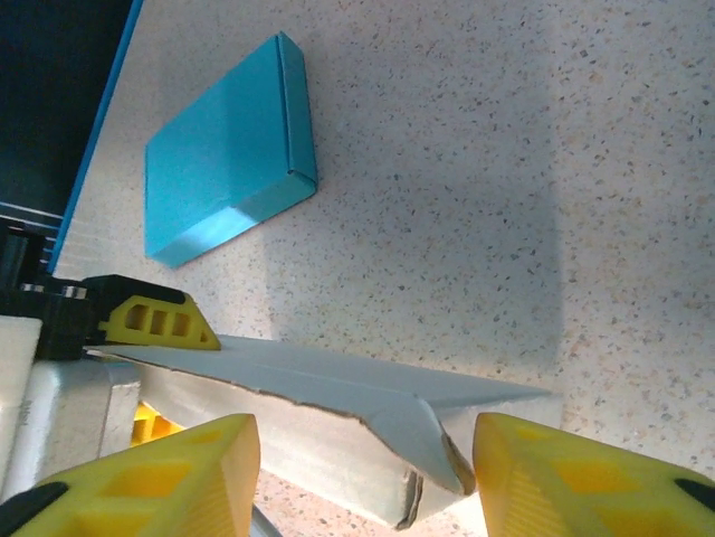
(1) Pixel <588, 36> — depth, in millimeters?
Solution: About 230 millimeters.
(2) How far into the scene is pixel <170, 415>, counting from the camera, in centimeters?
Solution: Pixel <170, 415> sits about 16.1 centimeters away.
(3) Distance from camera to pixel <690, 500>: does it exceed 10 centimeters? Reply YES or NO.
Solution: NO
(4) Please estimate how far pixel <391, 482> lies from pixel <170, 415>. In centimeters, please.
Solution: That's roughly 10.6 centimeters.
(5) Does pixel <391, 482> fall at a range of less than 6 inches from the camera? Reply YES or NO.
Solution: YES
